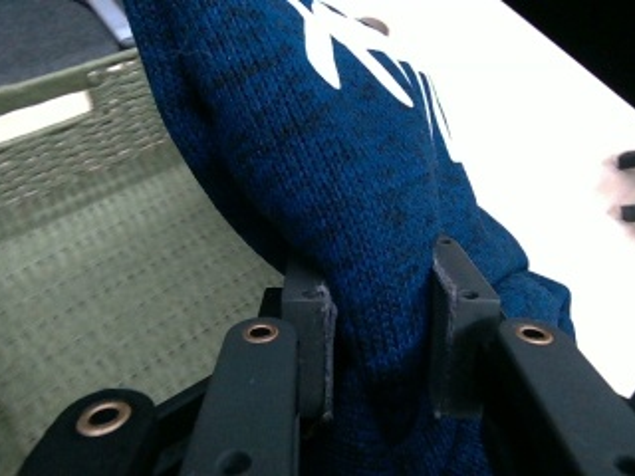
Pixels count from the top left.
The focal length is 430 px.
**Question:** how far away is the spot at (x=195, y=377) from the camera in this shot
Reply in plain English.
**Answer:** About 33.9 cm from the camera.

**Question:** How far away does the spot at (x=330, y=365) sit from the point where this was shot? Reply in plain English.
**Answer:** Approximately 8.2 cm.

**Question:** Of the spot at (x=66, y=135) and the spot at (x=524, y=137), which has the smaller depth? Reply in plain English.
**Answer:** The spot at (x=66, y=135) is nearer the lens.

